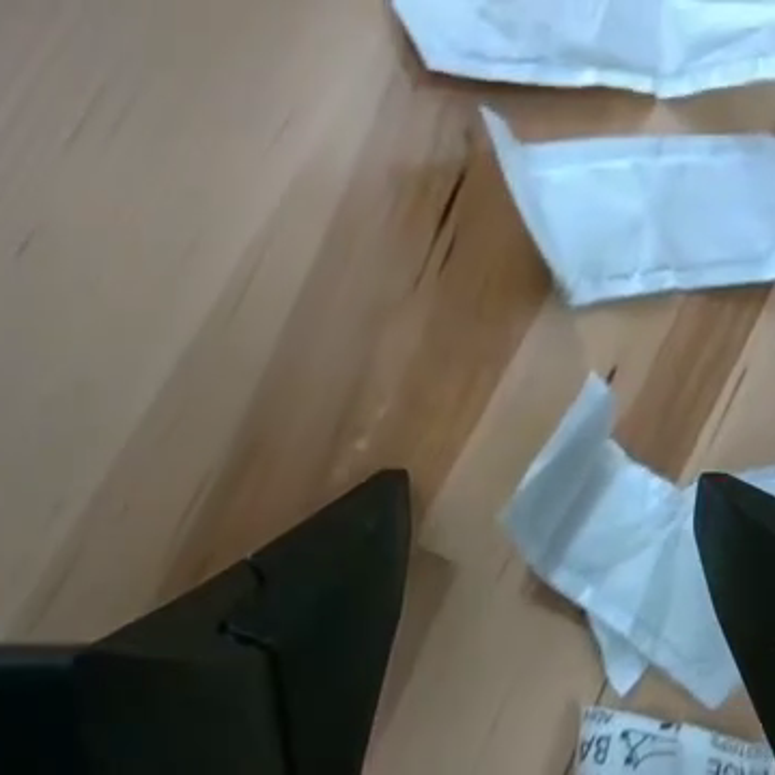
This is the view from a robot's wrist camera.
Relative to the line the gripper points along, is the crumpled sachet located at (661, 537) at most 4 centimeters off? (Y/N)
Y.

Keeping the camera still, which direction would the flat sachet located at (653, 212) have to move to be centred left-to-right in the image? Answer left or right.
Left.

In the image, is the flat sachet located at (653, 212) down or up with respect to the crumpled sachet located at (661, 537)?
Up.

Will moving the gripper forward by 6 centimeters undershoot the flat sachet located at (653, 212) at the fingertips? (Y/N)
N.

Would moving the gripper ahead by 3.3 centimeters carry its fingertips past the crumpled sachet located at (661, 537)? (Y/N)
Y.

